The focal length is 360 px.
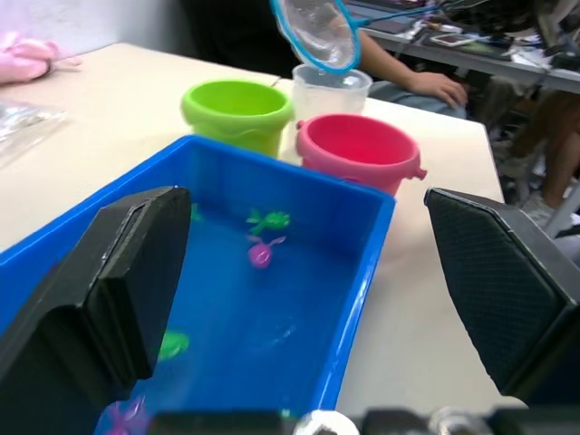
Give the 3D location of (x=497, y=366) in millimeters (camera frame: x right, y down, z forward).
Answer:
(41, 31, 68)

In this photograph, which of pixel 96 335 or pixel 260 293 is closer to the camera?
pixel 96 335

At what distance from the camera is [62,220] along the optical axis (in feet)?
0.735

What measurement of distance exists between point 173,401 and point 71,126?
43.9 cm

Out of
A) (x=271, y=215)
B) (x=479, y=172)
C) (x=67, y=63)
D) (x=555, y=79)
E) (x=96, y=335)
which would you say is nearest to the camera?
(x=96, y=335)

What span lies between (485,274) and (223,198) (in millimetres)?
284

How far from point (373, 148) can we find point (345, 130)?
0.116 ft

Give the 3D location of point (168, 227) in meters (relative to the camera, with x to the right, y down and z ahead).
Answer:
(-0.026, 0.004, 0.078)

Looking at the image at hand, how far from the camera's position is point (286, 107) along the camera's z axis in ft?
1.206

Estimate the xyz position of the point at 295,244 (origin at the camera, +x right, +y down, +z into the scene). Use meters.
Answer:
(0.009, 0.029, 0.322)

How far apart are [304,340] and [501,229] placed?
193 mm

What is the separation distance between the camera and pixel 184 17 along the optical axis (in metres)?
0.885

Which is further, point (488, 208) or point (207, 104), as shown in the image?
point (207, 104)

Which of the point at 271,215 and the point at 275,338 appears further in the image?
the point at 271,215

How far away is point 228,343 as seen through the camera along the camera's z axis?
0.233 m

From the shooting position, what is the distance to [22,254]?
0.202 meters

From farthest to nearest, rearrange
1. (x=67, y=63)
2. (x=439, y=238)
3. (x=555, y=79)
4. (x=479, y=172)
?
1. (x=555, y=79)
2. (x=67, y=63)
3. (x=479, y=172)
4. (x=439, y=238)

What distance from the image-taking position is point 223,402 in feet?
0.660

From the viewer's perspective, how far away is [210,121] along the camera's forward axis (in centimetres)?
33.1

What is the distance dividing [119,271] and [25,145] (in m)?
0.474

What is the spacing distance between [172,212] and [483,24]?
33.9cm

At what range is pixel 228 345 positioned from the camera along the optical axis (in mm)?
231

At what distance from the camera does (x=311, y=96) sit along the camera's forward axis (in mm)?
436
